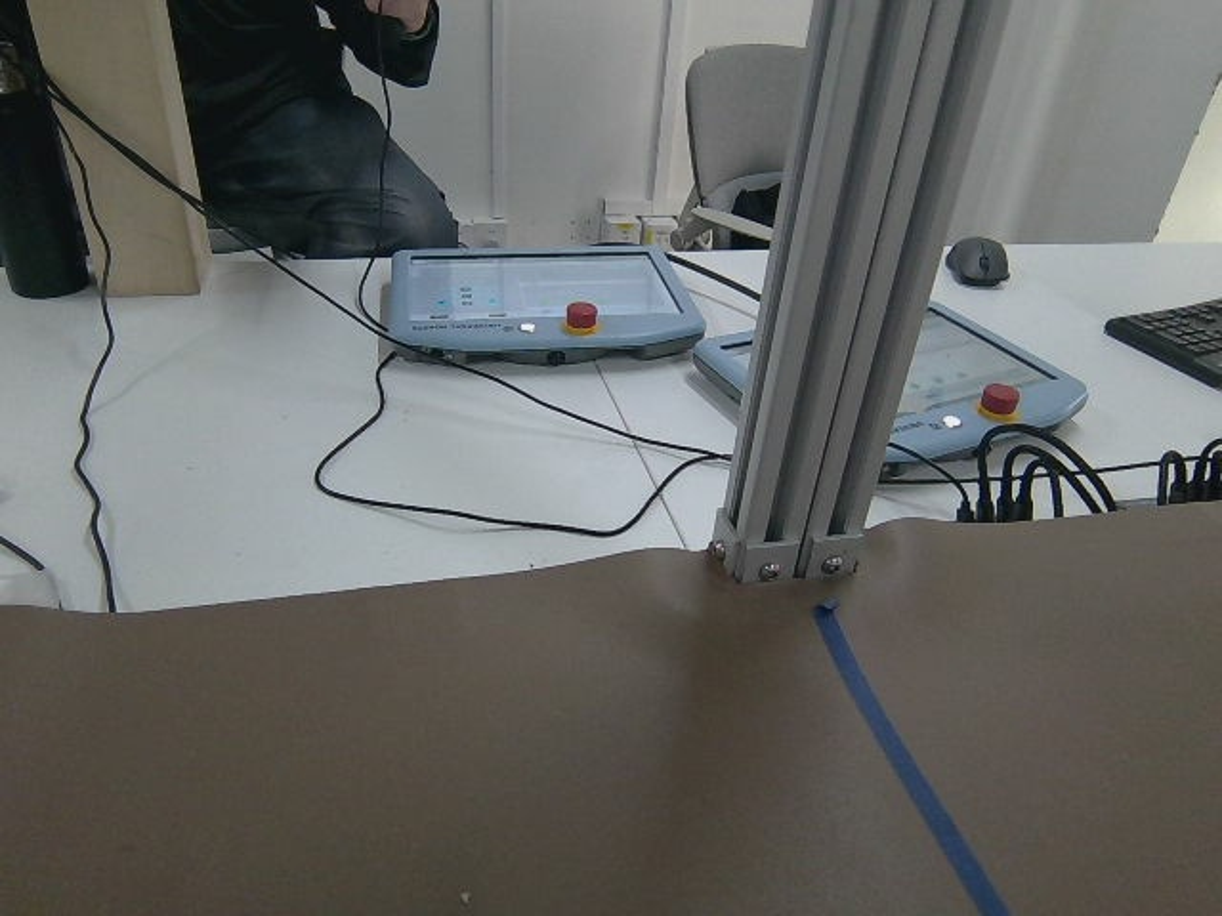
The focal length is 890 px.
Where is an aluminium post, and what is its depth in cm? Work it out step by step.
Pixel: (820, 287)
Edges: (767, 262), (926, 304)
Apparent size = sqrt((926 - 767)^2 + (304 - 262)^2) = 164 px
Physical size: about 6.7 cm
Distance = focal length * physical size / apparent size = 890 * 6.7 / 164 = 36.4 cm
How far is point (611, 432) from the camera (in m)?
0.735
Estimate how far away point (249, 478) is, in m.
0.652
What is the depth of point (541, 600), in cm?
40.6
